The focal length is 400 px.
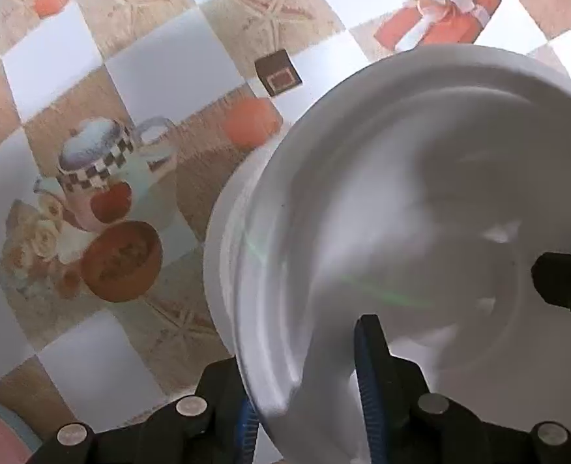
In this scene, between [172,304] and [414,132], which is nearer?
[414,132]

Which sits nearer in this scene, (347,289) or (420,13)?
(347,289)

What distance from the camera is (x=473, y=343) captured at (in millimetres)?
125

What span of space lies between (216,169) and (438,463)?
0.176m

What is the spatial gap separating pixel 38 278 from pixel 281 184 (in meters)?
0.193

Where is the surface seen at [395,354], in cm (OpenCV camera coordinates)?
(3.6, 4.1, 12.6)

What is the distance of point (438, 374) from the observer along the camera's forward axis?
12.4cm

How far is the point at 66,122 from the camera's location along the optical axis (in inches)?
8.08

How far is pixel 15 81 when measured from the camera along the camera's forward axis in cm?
20.5

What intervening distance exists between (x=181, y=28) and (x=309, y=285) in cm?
17.7

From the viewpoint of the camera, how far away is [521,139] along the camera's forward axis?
0.105m

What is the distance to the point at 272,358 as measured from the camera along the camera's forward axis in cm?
8.5

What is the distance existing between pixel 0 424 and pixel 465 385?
9.53 inches

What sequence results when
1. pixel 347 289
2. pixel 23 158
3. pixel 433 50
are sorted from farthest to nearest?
pixel 23 158 > pixel 347 289 > pixel 433 50

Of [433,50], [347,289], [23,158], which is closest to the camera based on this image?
[433,50]

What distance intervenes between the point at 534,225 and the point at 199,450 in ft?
0.407

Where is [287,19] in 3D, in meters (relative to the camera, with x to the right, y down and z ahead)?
(0.000, -0.120, 0.206)

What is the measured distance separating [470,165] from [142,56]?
0.185 meters

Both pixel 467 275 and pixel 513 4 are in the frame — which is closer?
pixel 467 275

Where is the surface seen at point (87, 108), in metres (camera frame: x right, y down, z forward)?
(-0.116, -0.071, 0.205)

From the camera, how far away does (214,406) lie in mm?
79

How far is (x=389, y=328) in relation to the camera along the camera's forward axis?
127 millimetres

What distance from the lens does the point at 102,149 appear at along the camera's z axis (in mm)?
205
